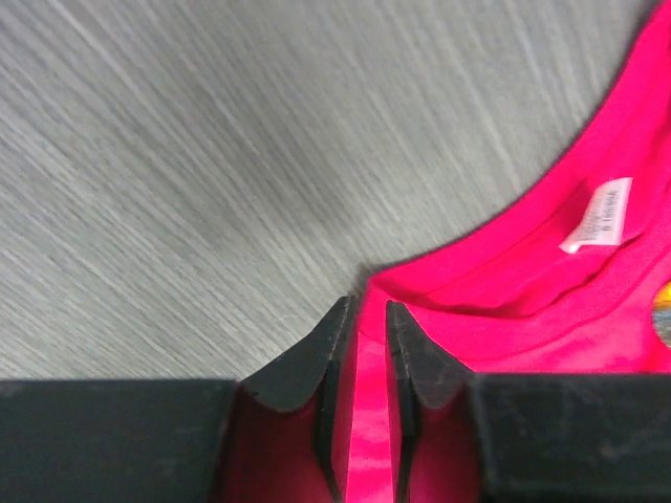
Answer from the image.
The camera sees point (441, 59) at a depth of 16 centimetres.
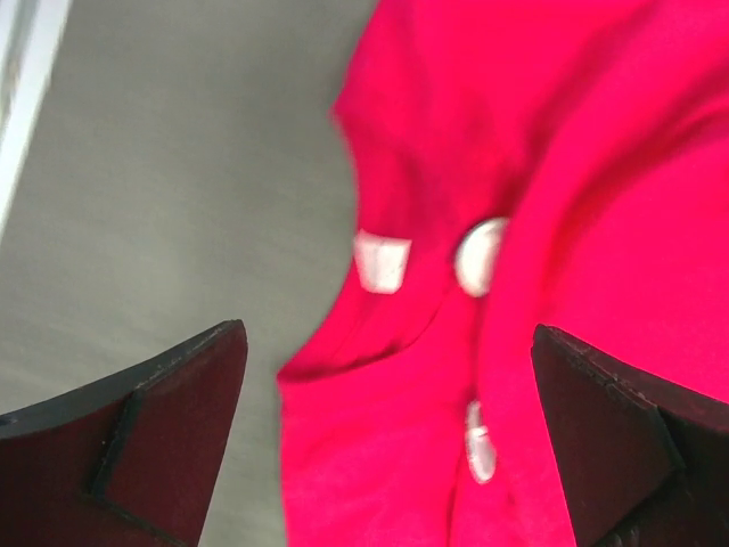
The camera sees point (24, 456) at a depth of 6 centimetres.
